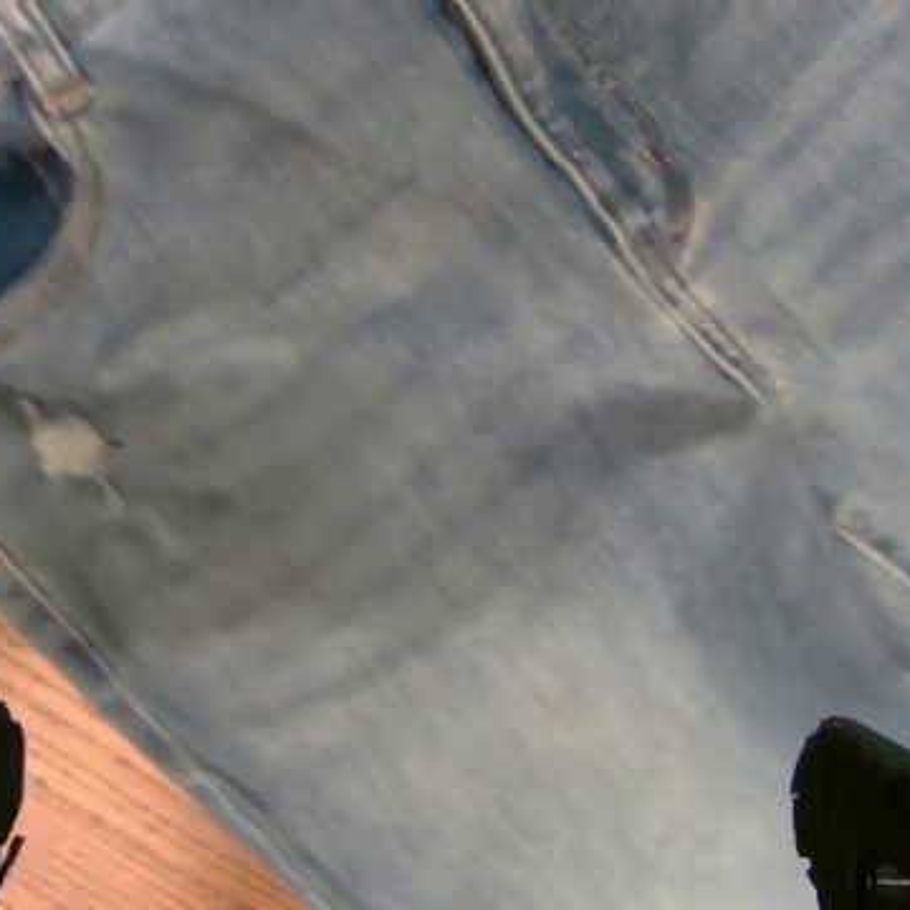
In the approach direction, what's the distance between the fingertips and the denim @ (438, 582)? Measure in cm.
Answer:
roughly 14.3 centimetres
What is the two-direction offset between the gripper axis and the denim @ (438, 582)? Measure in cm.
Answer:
0.8 centimetres right, then 7.6 centimetres down
